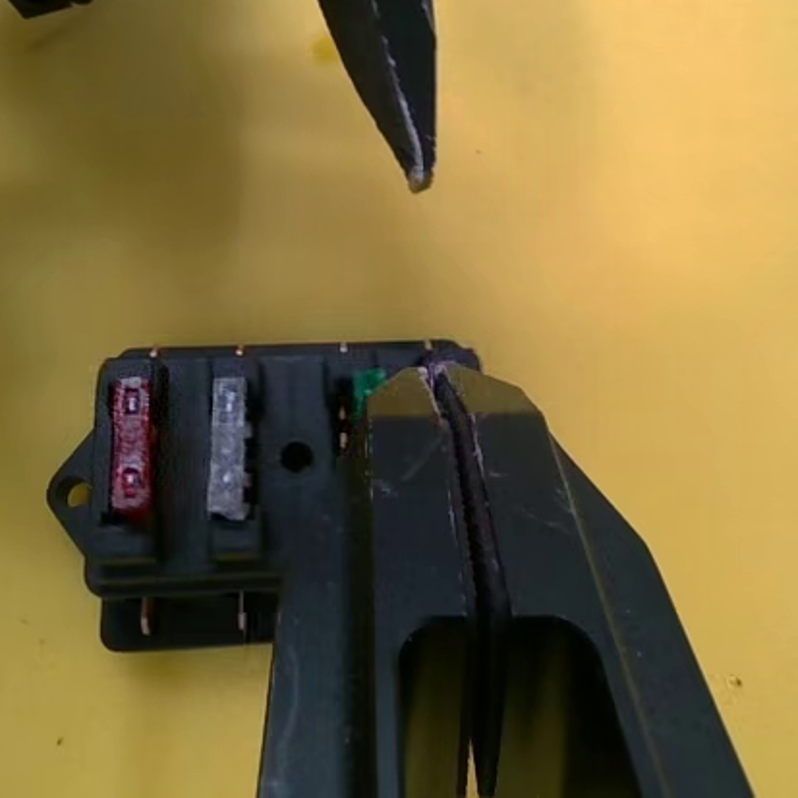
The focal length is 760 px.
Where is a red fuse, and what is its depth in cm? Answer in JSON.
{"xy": [132, 391], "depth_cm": 12.4}
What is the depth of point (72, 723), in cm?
11.9
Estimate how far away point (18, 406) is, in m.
0.136
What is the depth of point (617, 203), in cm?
15.9
